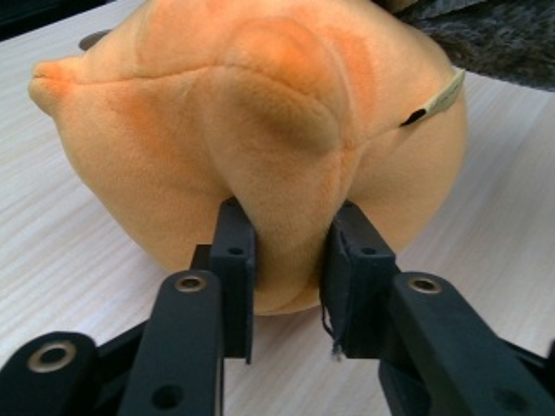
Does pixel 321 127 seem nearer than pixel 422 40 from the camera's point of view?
Yes

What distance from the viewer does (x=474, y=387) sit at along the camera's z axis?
5.1cm

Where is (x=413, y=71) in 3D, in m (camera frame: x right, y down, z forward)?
(0.034, -0.035, 0.098)

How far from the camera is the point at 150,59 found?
9.7 centimetres

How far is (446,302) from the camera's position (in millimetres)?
68

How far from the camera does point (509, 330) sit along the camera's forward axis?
0.148 m

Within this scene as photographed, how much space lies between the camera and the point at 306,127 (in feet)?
0.249

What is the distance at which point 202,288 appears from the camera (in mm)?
69

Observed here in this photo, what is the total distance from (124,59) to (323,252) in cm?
7.3

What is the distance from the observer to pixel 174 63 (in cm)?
9.5

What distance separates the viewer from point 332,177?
0.281 ft

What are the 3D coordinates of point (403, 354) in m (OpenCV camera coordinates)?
(0.024, 0.028, 0.072)

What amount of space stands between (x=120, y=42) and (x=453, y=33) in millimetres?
111

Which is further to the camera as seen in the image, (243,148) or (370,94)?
(370,94)

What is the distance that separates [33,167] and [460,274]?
0.233m

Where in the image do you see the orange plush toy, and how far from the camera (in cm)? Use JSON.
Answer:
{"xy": [252, 130], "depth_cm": 7.6}

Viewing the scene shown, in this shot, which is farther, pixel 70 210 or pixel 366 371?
pixel 70 210

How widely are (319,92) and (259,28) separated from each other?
1.05 inches
